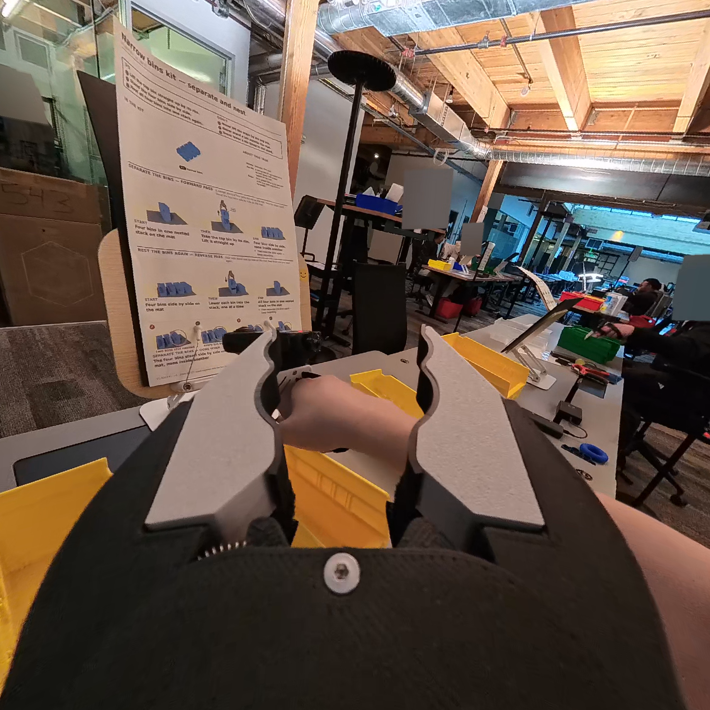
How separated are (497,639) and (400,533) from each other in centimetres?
34.0

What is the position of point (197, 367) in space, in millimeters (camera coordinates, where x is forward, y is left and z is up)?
(474, 243, -19)

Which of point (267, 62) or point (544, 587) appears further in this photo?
point (267, 62)

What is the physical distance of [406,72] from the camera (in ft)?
15.133

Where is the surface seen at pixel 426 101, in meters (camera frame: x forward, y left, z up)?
(4.278, -0.972, 3.457)

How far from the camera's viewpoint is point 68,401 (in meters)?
1.548

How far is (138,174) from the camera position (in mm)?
400

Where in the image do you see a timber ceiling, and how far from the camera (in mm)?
(622, 66), 3773 mm

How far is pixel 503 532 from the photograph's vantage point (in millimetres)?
60

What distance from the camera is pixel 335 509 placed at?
38.8 cm

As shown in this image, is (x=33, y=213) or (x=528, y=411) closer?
(x=528, y=411)

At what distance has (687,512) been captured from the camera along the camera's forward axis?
186.9 cm

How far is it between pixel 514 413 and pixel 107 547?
0.096 m

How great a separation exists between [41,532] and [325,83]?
5.992 meters

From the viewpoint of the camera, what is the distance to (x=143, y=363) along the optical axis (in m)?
0.425

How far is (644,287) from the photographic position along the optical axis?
365.1 centimetres

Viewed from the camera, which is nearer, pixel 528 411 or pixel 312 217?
pixel 528 411

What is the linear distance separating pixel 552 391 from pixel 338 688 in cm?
148.3
